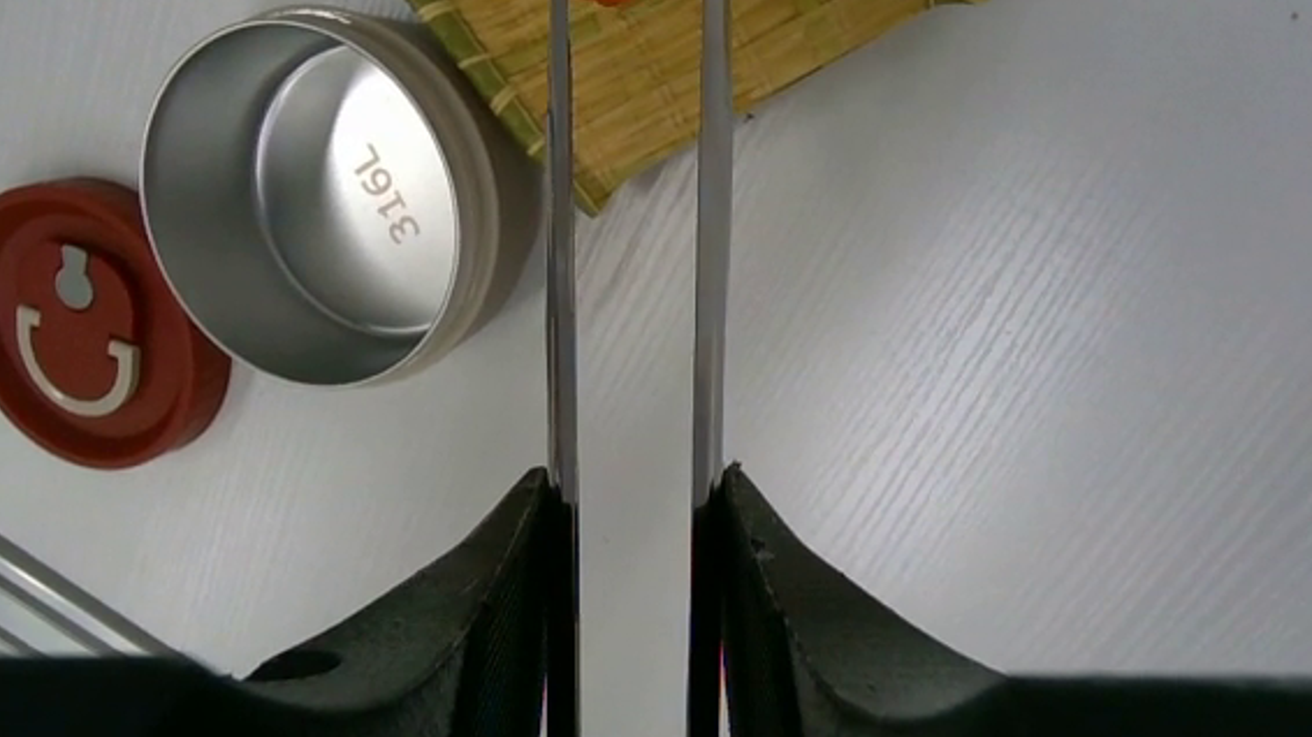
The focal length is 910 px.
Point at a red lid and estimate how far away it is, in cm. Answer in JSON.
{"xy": [79, 337], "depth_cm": 35.3}
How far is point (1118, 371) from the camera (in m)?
0.272
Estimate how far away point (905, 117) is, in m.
0.267
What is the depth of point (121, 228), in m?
0.332
